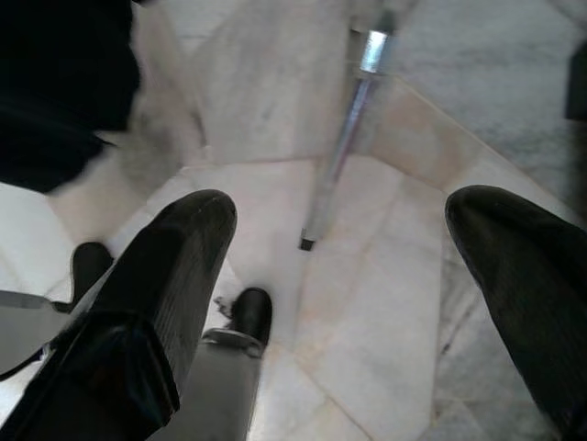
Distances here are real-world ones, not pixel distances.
The spot at pixel (426,162) and the spot at pixel (283,48) are 334 mm apart.
The spot at pixel (208,120) is at a depth of 672 mm.
The depth at the spot at pixel (503,327) is 80 mm.
The spot at pixel (435,296) has a depth from the camera of 671 mm.
The distance from the camera to the spot at pixel (414,184) comes out to 676 mm.
The estimated distance from the spot at pixel (332,55) to the spot at pixel (503,327) is 680 mm.
